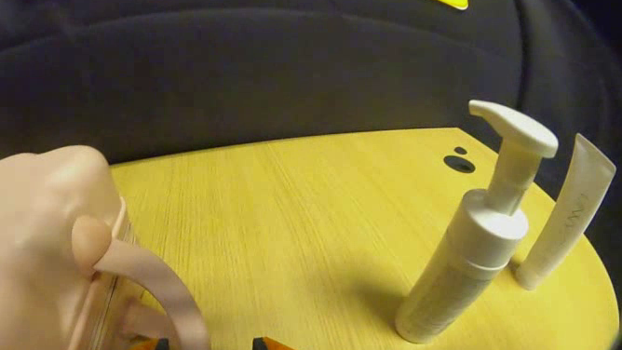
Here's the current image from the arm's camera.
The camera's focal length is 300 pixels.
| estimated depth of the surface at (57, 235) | 0.100m |
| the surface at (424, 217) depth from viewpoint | 0.339m |
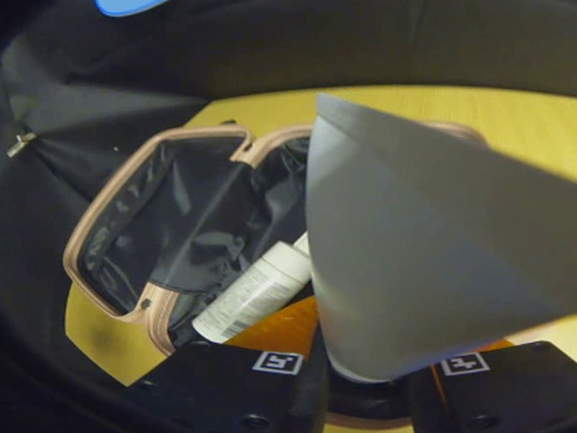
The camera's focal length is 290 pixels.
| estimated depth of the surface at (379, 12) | 0.233m |
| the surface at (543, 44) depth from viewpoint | 0.166m |
